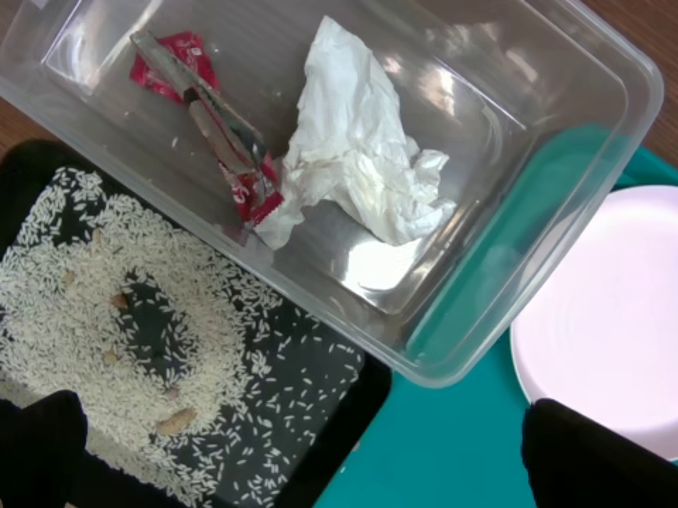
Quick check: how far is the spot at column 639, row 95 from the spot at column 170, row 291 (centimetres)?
28.4 cm.
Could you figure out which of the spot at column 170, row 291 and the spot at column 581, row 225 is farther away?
The spot at column 170, row 291.
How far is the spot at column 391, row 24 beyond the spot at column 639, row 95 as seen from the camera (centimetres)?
8.0 cm.
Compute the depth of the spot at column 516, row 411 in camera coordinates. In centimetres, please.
33.4 cm.
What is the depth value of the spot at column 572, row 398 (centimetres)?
33.2 cm.
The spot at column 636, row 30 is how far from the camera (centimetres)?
32.5 cm.
